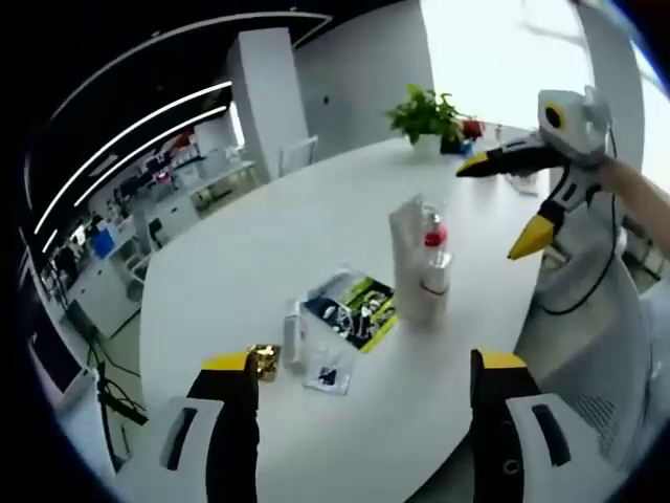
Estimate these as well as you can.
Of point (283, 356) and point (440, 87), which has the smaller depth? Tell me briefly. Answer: Going with point (283, 356).
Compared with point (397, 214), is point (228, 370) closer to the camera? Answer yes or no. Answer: Yes
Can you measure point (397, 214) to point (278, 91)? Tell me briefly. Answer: Straight line: 278.3 cm.
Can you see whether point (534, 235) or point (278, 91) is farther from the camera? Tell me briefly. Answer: It would be point (278, 91).
